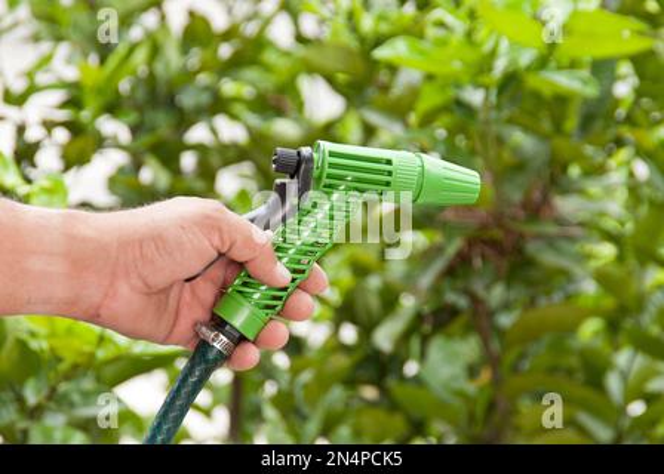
**Question:** Depth reading at the green hose at pixel (184, 393)?
a: 1.112 metres
b: 2.361 metres
c: 1.620 metres
d: 3.440 metres
**Answer:** a

**Question:** Find the depth of the green plastic nozzle head.
a: 1.592 metres
b: 1.106 metres
**Answer:** b

**Question:** How far from the camera would you say the metal hose coupling is?
a: 1.126 metres
b: 0.784 metres
**Answer:** a

